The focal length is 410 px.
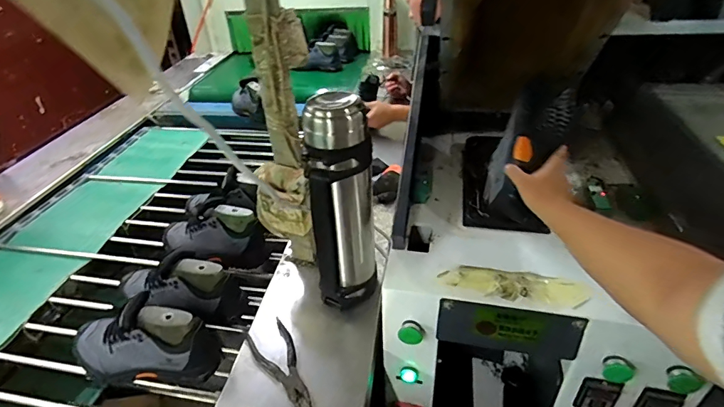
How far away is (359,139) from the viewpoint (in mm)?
662

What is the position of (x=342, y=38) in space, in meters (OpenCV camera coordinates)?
(-0.116, -0.978, 2.442)

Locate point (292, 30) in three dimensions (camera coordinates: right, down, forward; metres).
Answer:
(-0.115, -0.285, 0.671)

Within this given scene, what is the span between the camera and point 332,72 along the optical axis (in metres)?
2.243

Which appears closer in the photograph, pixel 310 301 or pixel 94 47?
pixel 94 47

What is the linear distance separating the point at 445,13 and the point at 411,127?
9.01 inches

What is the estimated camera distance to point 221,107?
6.238 feet

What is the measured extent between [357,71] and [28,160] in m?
1.523

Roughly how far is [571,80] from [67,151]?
169.8 centimetres

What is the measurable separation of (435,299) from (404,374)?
0.701 feet

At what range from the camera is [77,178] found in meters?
1.437

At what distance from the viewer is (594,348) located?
65.8 centimetres

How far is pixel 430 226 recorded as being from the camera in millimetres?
794

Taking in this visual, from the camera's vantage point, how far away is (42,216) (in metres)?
1.237

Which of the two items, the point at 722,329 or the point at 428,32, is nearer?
the point at 722,329

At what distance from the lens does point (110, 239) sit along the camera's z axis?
1.125m

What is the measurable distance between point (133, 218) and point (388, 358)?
871mm

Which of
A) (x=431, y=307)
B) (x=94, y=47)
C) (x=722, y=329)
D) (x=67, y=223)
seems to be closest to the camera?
(x=94, y=47)

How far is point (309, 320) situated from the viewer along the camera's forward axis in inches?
33.35

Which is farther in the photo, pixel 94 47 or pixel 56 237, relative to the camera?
pixel 56 237

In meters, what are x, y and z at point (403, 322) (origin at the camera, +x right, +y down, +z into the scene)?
(0.069, 0.201, 0.707)

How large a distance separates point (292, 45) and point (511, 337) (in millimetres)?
586

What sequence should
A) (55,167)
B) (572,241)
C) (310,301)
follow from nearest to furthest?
(572,241) < (310,301) < (55,167)
